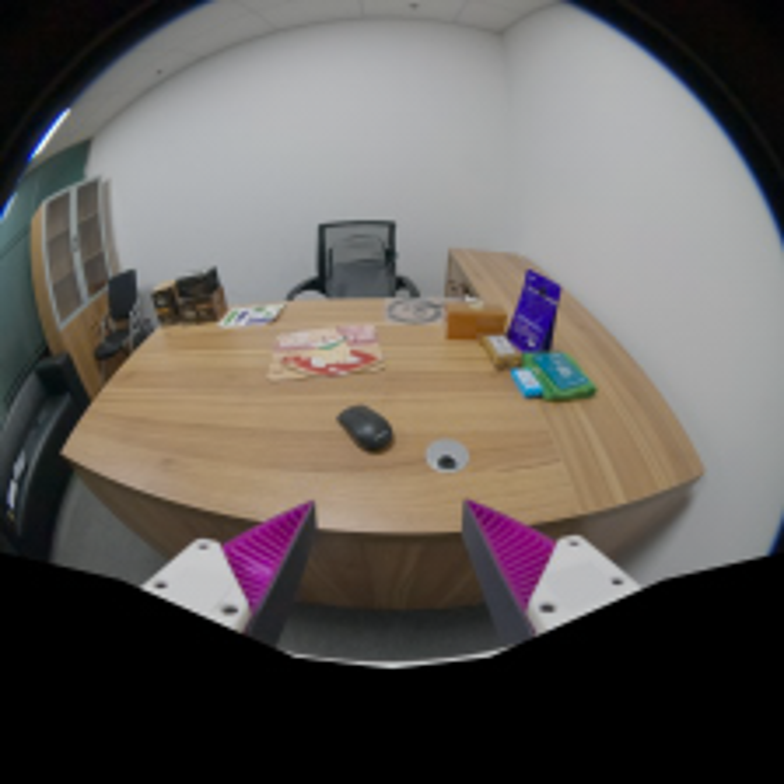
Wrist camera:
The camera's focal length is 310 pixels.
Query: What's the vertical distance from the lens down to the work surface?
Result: 15.3 in.
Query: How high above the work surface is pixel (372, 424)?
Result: 1.2 in.
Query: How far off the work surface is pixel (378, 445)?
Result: 0.6 in.
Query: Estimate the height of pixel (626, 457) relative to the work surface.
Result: 0.0 in.
